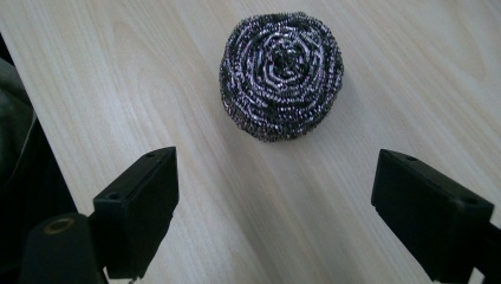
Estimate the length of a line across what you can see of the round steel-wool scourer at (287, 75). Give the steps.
Real span ≈ 5.5 cm
Edges: (220, 82), (342, 71)
Span in the image = sqrt((342 - 220)^2 + (82 - 71)^2) = 122 px
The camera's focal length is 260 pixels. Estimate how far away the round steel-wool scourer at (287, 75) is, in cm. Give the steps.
Distance = focal length * real span / span in the image = 260 * 5.5 / 122 = 11.7 cm
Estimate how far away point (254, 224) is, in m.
0.139
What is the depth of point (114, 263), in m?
0.064
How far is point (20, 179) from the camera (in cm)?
24.1
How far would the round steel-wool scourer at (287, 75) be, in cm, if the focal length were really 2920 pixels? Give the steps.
Distance = focal length * real span / span in the image = 2920 * 5.5 / 122 = 131.6 cm
